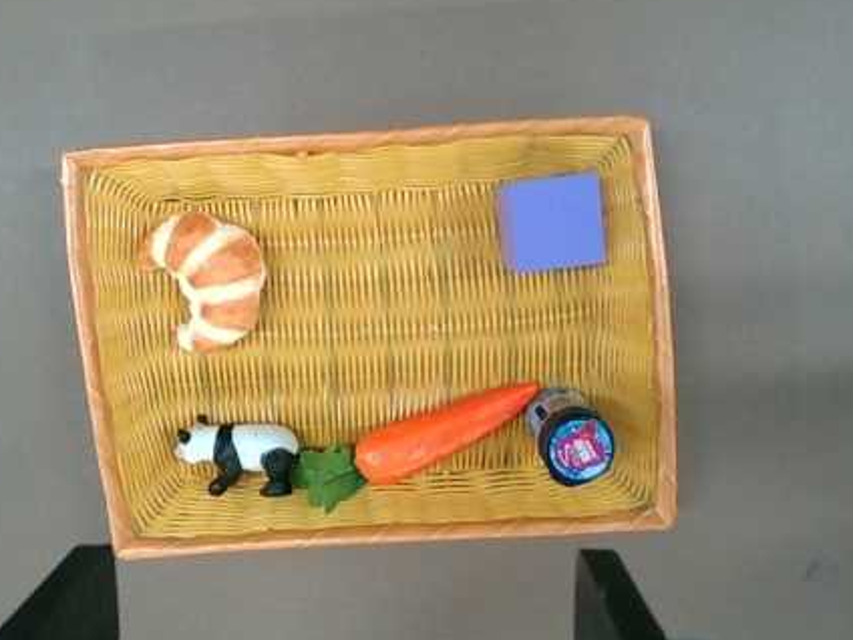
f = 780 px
Operator: Need the left-right offset of the basket at <395, 312> wrt the fingertips. I need it in m.
Robot: 0.010 metres to the right
Operator: In the wrist camera's image, what's the vertical gap between the basket at <395, 312> and the gripper's pointing direction, in m?
Robot: 0.016 metres up
Operator: Determine whether the purple block at <552, 216> is within 0.2 metres of the end-effector fingertips.
Robot: no
Operator: What's the range from the camera to the basket at <395, 312>, in m?
Robot: 0.585 metres
